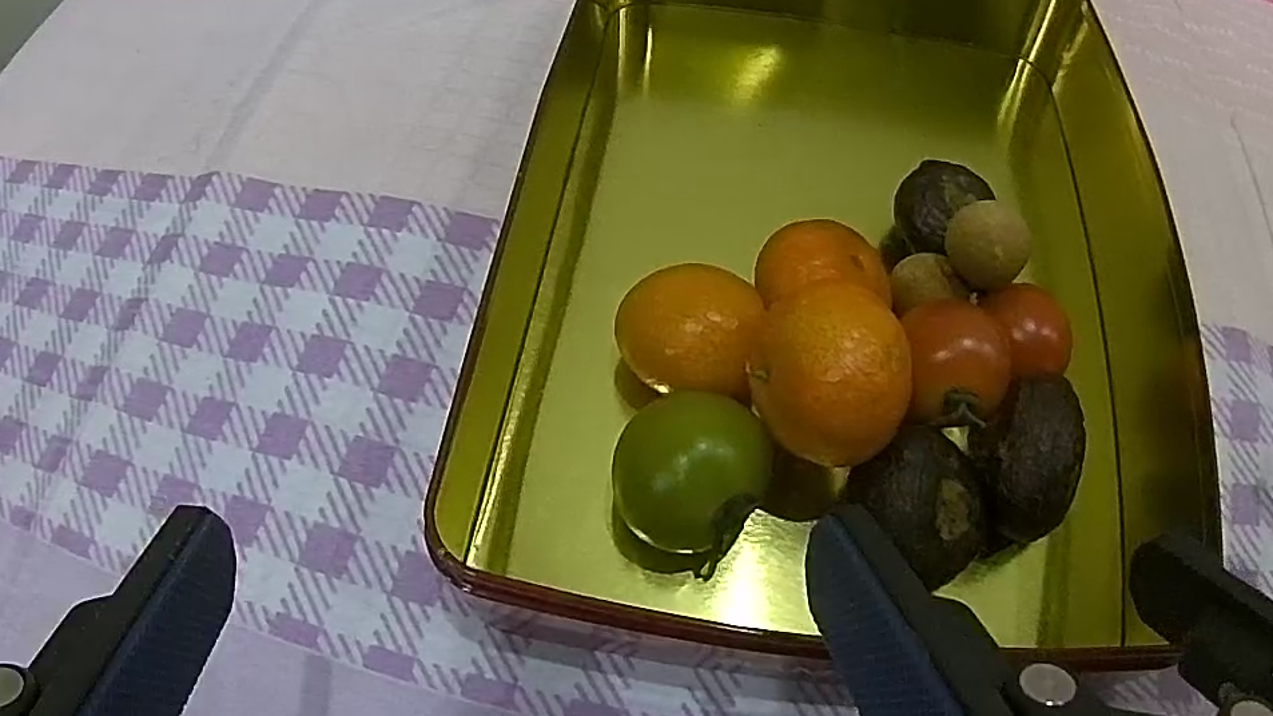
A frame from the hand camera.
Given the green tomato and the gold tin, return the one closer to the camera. green tomato
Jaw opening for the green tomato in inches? 1.3
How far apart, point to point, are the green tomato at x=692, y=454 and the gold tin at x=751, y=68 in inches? 6.4
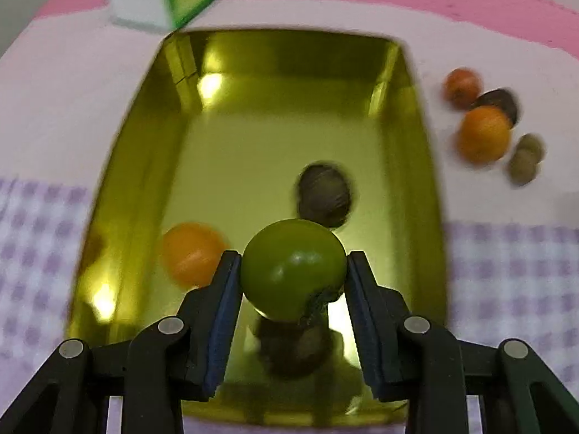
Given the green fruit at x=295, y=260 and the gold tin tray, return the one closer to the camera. green fruit
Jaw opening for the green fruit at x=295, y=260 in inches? 1.4
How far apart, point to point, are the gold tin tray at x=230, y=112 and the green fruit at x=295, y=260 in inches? 6.7
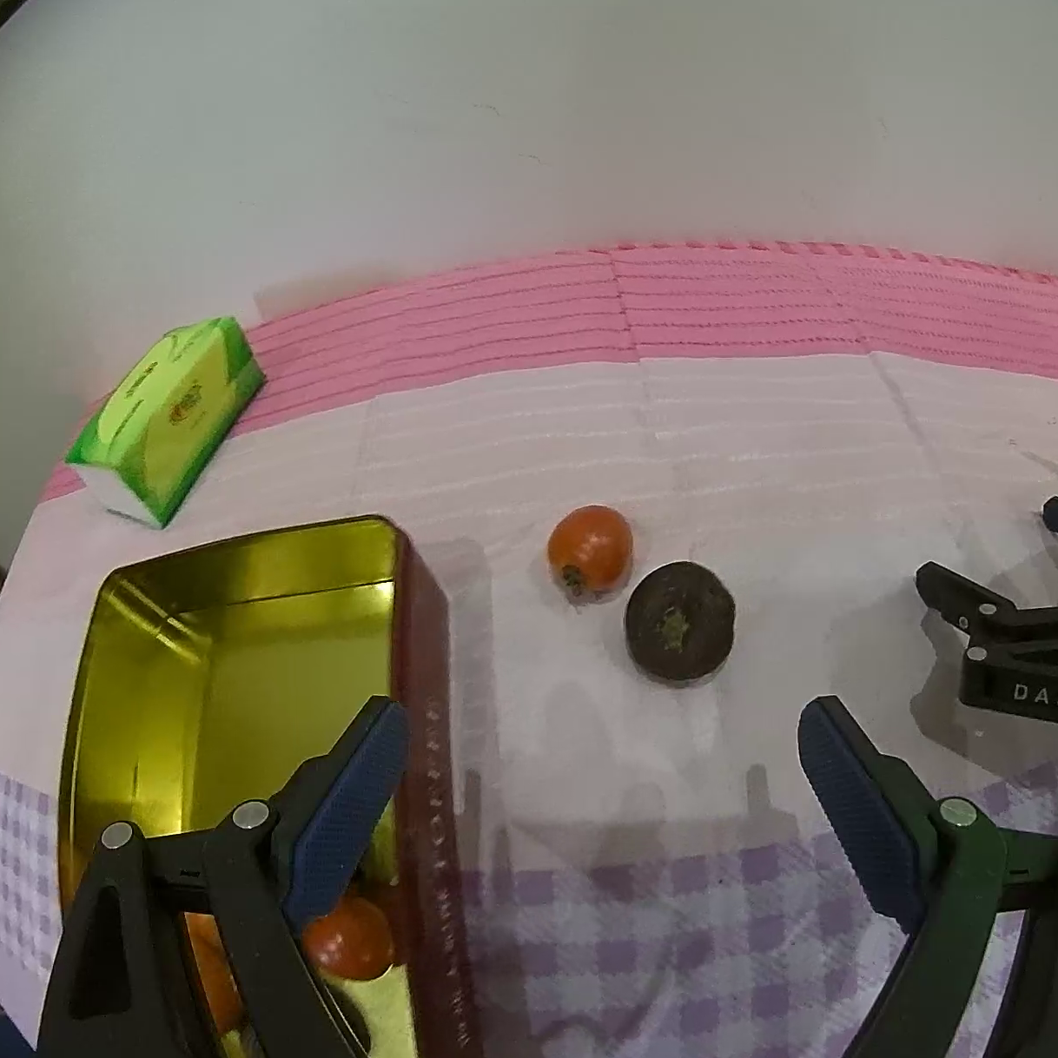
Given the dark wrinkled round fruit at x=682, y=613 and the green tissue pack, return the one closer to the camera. dark wrinkled round fruit
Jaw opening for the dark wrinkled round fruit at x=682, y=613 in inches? 1.5
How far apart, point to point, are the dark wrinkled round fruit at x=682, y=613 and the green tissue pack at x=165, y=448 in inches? 12.1
